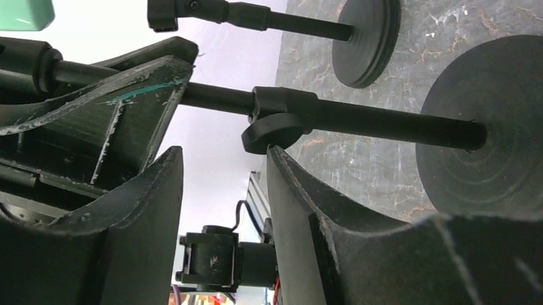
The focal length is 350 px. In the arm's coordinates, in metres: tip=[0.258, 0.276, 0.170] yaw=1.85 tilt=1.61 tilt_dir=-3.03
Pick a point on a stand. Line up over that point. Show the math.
Stand: pixel (364, 33)
Going straight down, the gripper lands at: (516, 192)
Error right in the image ≈ -0.023 m
Error up in the image ≈ 0.201 m
Image right, in the arm's axes = (cos(yaw), sin(yaw)) = (cos(1.85), sin(1.85)) = (-0.276, 0.961)
Image up, in the arm's axes = (-sin(yaw), cos(yaw)) = (-0.961, -0.276)
Move = error right * image right + error up * image up = -0.023 * (-0.276, 0.961) + 0.201 * (-0.961, -0.276) = (-0.187, -0.078) m
New position = tip + move = (0.258, 0.276) + (-0.187, -0.078) = (0.071, 0.198) m
Distance to move = sqrt((-0.187)^2 + (-0.078)^2) = 0.203 m
Lined up before the move (within 0.02 m)? 0.203 >= 0.02, so no
